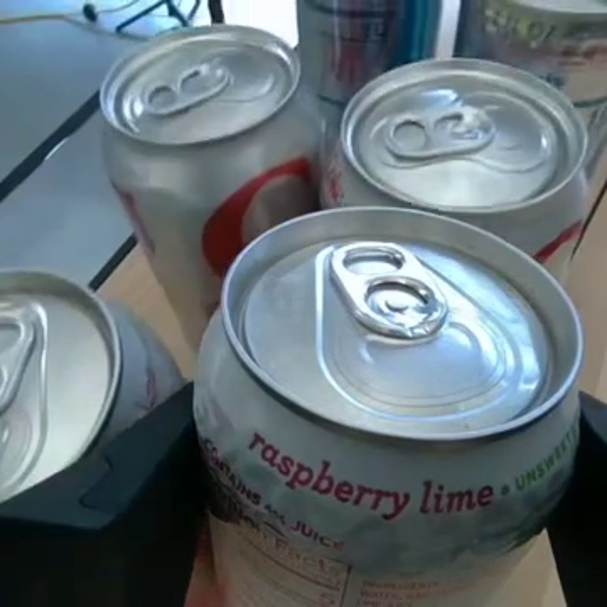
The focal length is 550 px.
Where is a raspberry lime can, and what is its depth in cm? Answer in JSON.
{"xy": [390, 424], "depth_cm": 7.1}
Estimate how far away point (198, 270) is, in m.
0.16
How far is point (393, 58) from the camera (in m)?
0.19
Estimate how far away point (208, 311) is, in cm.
18.3
